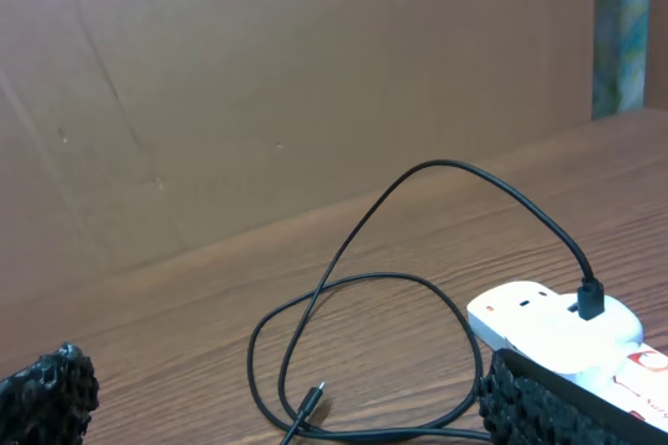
Input: How far is it, along the gripper's heading, from the fingertips to the black plug at x=313, y=396? Report lengths in centimeters. Leave out the unit.
Output: 14.8
Input: Say the move that gets the fingers lined up with the black plug at x=313, y=396. Report lengths in centimeters. Leave out the unit. Count left and up as positive.
Output: [-1.4, -17.5]
